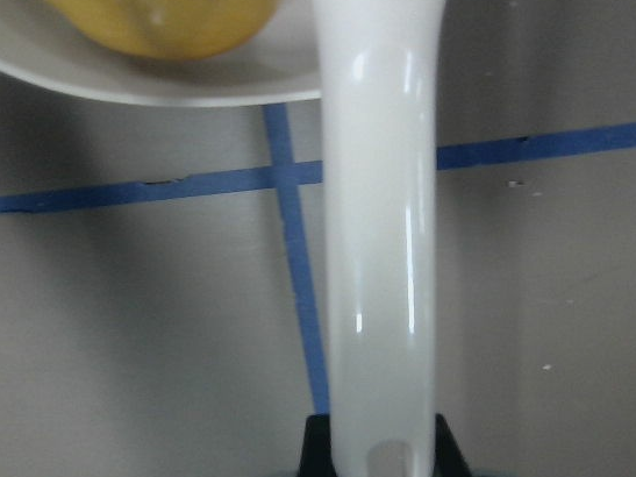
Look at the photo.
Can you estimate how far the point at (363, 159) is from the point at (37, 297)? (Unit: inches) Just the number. 8.8
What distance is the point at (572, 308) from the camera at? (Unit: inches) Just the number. 9.5
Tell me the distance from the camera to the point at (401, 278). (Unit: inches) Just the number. 4.3
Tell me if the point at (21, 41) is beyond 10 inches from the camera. no
